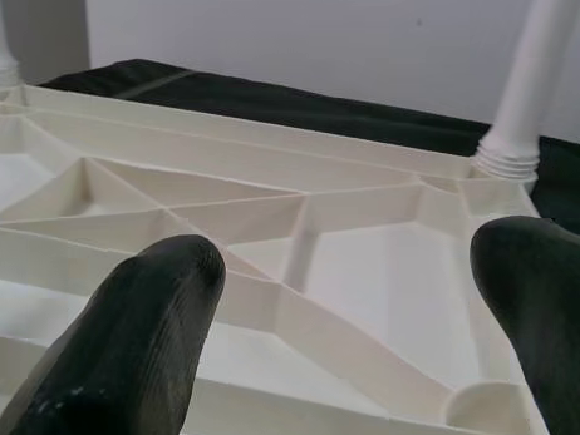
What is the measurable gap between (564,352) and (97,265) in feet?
0.774

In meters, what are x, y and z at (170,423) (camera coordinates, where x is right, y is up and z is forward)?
(-0.017, -0.029, 0.074)

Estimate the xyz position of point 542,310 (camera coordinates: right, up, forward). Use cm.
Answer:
(3.9, -1.4, 7.8)

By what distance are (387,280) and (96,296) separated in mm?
248

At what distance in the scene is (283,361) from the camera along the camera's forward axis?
0.247m

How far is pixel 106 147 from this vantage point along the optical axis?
395 millimetres

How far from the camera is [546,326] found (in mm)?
76

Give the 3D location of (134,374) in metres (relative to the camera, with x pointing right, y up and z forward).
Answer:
(-0.019, -0.019, 0.062)

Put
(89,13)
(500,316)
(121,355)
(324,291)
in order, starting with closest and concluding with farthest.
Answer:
(121,355), (500,316), (324,291), (89,13)

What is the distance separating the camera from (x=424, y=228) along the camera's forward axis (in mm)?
353

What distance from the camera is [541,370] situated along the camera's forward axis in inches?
3.09

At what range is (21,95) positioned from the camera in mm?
436

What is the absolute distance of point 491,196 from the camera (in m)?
0.361

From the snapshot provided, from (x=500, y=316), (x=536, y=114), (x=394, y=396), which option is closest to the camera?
(x=500, y=316)

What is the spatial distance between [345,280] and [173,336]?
232 mm

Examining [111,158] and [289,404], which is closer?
[289,404]

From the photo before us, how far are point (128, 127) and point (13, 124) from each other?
0.090m

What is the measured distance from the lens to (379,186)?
33.8 centimetres

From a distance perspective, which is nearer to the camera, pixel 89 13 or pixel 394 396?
pixel 394 396

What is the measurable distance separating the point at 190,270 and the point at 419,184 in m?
0.279

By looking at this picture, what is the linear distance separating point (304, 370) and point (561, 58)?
0.278 metres

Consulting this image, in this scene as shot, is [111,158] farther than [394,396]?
Yes

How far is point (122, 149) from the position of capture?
0.393 metres
